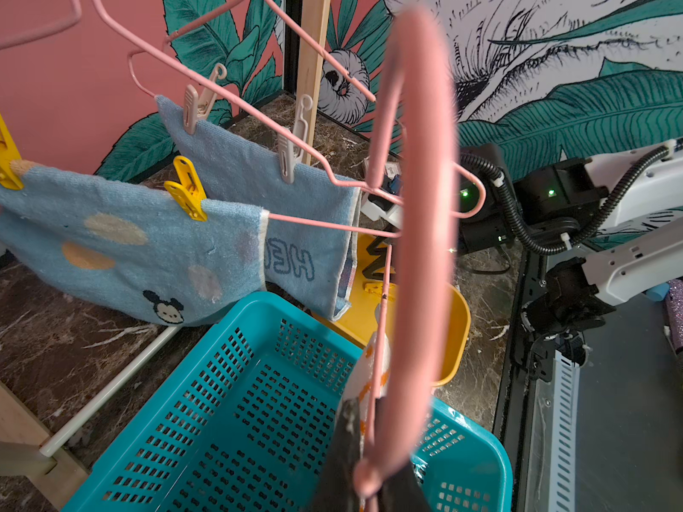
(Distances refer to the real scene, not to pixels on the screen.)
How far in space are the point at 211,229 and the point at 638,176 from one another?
389 millimetres

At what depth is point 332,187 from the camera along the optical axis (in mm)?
272

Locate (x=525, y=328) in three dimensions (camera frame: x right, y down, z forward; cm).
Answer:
(33.5, 12.3, 50.3)

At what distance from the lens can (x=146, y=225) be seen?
25.7cm

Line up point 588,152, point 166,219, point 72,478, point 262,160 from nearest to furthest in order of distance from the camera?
point 166,219, point 262,160, point 72,478, point 588,152

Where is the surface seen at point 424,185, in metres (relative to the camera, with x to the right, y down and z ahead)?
(0.013, -0.010, 0.042)

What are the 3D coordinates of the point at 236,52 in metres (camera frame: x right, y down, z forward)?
(-0.226, -0.413, 0.628)

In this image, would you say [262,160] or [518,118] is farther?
[518,118]

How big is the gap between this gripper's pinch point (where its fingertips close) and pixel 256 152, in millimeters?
261

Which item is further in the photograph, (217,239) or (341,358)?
(341,358)

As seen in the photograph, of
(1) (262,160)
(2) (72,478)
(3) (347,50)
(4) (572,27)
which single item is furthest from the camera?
(3) (347,50)

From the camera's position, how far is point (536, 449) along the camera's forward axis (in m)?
0.411

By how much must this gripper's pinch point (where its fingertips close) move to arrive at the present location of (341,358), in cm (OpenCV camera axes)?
(-0.6, 6.6, 24.9)

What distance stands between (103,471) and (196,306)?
0.480ft

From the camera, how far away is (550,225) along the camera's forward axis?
28.8 centimetres

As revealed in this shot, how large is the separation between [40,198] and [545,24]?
74.2 centimetres

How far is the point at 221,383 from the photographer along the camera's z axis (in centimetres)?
35.1

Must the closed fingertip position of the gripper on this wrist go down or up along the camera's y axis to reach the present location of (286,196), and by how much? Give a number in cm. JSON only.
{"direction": "up", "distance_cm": 10.8}

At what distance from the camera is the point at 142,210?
0.793 ft

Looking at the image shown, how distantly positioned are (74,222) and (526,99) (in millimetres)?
739

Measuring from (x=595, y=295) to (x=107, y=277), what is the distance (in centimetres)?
61.2

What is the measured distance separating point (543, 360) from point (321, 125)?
672 millimetres

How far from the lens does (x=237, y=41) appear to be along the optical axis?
0.616 m

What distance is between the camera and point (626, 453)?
42.6 centimetres

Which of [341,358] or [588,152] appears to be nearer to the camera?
[341,358]

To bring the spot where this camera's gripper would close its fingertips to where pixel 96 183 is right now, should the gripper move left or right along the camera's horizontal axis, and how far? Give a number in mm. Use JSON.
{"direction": "left", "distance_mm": 193}

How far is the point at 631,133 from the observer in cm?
51.0
